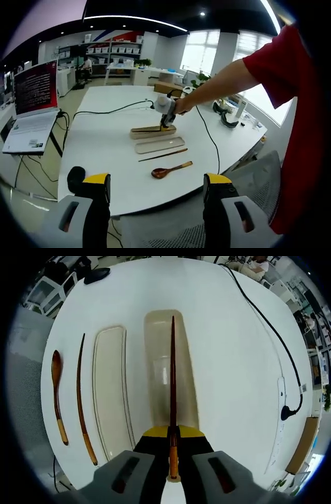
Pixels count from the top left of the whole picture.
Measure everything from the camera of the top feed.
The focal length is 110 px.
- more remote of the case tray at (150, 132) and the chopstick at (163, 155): The case tray
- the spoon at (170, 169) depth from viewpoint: 381 millimeters
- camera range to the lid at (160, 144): 488 millimeters
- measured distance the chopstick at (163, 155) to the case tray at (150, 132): 140 millimeters
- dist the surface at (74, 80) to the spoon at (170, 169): 4944 millimeters
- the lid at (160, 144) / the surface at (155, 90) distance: 811 millimeters
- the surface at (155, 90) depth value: 1146 millimeters
